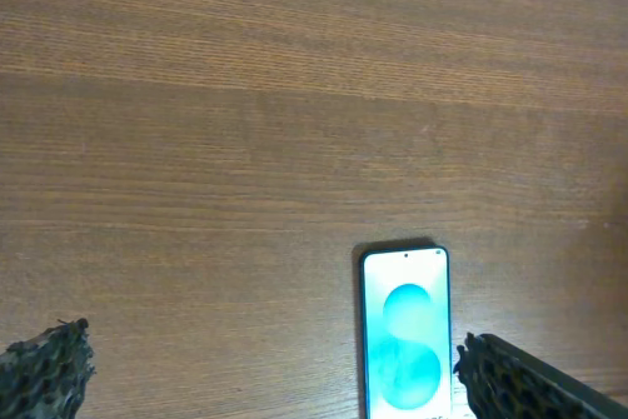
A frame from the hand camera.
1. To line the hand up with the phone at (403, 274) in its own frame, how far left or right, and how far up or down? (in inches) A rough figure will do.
Go 4 inches right and 5 inches down.
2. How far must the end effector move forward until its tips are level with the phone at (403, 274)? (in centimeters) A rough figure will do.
20 centimeters along the approach axis.
